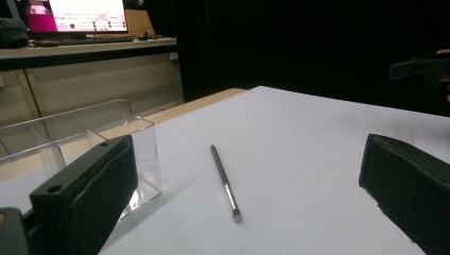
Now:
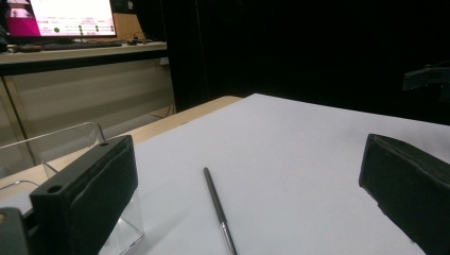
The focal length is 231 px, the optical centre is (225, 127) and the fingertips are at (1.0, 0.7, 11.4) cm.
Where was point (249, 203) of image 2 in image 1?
[250, 172]
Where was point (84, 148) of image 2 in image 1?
[114, 122]
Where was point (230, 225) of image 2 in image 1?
[232, 187]
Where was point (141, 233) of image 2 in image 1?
[159, 191]
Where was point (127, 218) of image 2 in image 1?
[148, 180]
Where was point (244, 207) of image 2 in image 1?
[245, 175]
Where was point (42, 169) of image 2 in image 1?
[86, 137]
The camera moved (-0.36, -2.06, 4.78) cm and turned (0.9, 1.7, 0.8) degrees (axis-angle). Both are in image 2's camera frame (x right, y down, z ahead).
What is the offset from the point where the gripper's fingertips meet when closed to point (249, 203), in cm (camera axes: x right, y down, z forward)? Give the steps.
Match in image 1: (250, 172)
Lens distortion: small
With the camera's turn undone = (250, 172) rotated by (-0.9, -1.7, -0.8) degrees = (244, 175)
Shift in y = 175 - 203 = -28 px
Pixels from centre = 175 - 127 = 48 px
Depth = (focal length · move down - pixels from centre · move ahead) / shift = (231 · (-2.06) - 48 · 4.78) / (-28) = (-475.86 - 229.44) / (-28) = -705.3 / (-28) = 25.2 cm
Right of the camera = (x - centre x) · depth / focal length = (249 - 225) · 25.2 / 231 = 2.6 cm
Down from the camera = (y - centre y) · depth / focal length = (203 - 127) · 25.2 / 231 = 8.3 cm
Offset = (right, down, depth) - fingertips = (2.6, 8.3, 25.2) - (1.0, 0.7, 11.4) = (1.6, 7.6, 13.8) cm
Between the fingers? no
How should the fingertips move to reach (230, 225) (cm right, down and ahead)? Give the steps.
Match in image 1: (232, 187)
Lens distortion: small
With the camera's turn undone = (232, 187) rotated by (-0.9, -1.7, -0.8) degrees = (226, 191)
Shift in y = 191 - 225 = -34 px
Pixels from centre = 191 - 127 = 64 px
Depth = (focal length · move down - pixels from centre · move ahead) / shift = (231 · (-2.06) - 64 · 4.78) / (-34) = (-475.86 - 305.92) / (-34) = -781.78 / (-34) = 23.0 cm
Right of the camera = (x - centre x) · depth / focal length = (230 - 225) · 23.0 / 231 = 0.5 cm
Down from the camera = (y - centre y) · depth / focal length = (225 - 127) · 23.0 / 231 = 9.8 cm
Offset = (right, down, depth) - fingertips = (0.5, 9.8, 23.0) - (1.0, 0.7, 11.4) = (-0.5, 9.1, 11.6) cm
Between the fingers? no
